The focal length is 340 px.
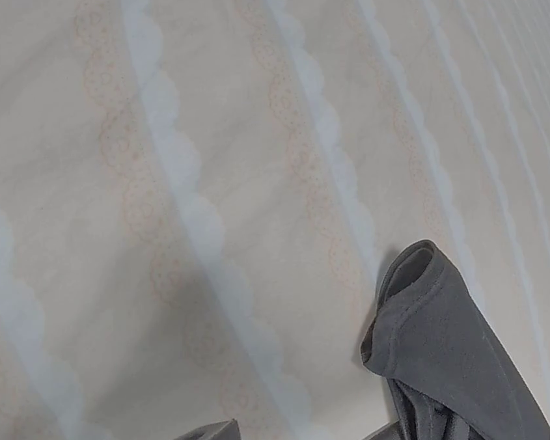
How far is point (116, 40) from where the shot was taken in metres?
0.14

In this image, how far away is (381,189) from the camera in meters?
0.19

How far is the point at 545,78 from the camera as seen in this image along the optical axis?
1.206ft

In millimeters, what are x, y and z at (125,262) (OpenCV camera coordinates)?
(-57, 15, 130)

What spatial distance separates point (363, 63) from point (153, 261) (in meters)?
0.16

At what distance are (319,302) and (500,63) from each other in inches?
12.99

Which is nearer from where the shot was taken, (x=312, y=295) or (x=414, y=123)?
(x=312, y=295)

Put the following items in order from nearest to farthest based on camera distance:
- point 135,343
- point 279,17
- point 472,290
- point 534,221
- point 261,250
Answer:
1. point 135,343
2. point 261,250
3. point 279,17
4. point 472,290
5. point 534,221

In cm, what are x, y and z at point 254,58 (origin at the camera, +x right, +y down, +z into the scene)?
(-1.4, -8.0, 16.9)

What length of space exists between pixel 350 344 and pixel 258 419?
0.06 metres

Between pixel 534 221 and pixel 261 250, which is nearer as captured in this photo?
pixel 261 250

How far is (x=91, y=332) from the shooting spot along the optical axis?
11.9 centimetres

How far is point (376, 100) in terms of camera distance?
0.20 m

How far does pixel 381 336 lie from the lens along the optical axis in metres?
0.15

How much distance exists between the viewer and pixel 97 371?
0.12 m

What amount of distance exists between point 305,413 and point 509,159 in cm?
27.8

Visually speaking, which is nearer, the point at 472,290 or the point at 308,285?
the point at 308,285

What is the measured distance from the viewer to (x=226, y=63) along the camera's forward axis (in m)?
0.16

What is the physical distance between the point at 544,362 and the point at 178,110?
13.88 inches

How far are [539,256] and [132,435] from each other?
1.130 ft

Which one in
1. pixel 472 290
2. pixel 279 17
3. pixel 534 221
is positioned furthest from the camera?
pixel 534 221

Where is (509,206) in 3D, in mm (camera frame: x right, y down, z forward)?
(199, -18, 244)

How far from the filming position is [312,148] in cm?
17.3
